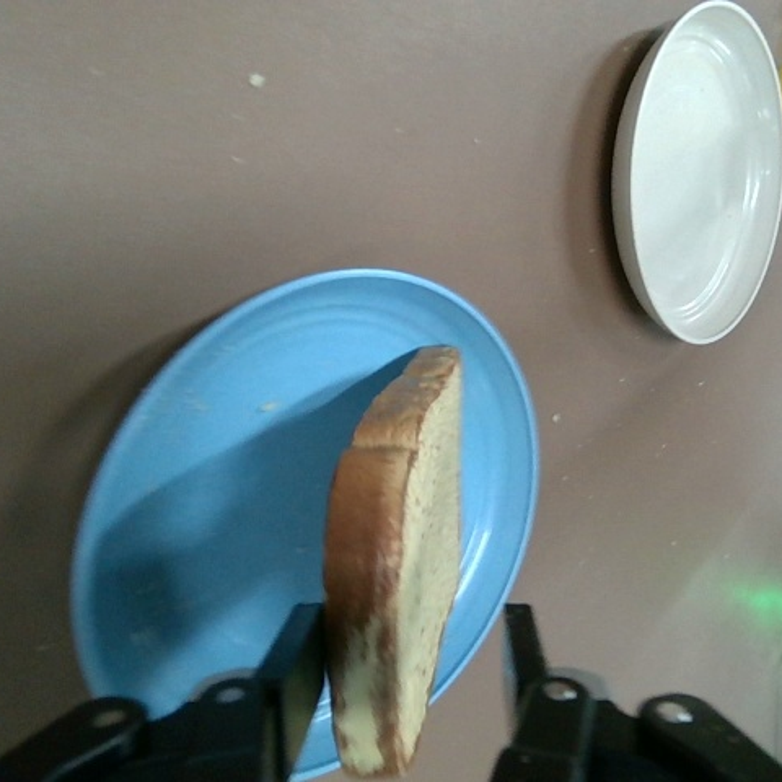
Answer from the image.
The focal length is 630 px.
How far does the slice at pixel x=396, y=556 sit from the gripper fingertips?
Around 2.9 centimeters to the slice at pixel x=396, y=556.
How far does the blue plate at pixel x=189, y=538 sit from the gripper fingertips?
Around 9.7 centimeters to the blue plate at pixel x=189, y=538.
